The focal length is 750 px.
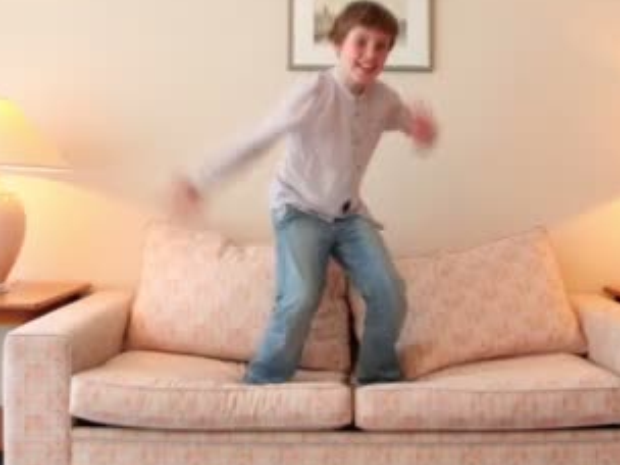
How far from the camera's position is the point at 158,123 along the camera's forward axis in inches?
115

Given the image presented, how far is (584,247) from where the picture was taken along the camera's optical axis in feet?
9.46

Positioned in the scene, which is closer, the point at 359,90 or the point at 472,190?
the point at 359,90

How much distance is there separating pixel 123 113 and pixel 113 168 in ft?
0.71

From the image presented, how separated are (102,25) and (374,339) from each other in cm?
163

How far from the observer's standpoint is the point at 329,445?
2035mm

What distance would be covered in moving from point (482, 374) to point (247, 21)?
159cm

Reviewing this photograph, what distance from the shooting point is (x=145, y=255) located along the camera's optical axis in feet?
8.79

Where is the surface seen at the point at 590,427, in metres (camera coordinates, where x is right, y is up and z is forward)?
(0.77, -0.53, 2.03)

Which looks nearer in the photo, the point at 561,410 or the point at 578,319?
the point at 561,410

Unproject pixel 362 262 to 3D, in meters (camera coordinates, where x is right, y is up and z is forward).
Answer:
(0.16, -0.09, 2.28)

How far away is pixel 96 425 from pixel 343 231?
0.89 metres

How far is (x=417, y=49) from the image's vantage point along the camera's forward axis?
2837 mm

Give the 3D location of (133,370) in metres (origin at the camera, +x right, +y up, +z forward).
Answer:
(-0.50, -0.39, 2.19)

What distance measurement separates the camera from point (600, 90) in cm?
285

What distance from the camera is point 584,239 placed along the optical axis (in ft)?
9.45

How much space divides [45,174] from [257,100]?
870 millimetres

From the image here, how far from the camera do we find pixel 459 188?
2.88 meters

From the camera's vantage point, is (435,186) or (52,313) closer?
(52,313)

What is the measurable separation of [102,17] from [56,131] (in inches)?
18.7

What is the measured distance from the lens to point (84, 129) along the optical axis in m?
2.92
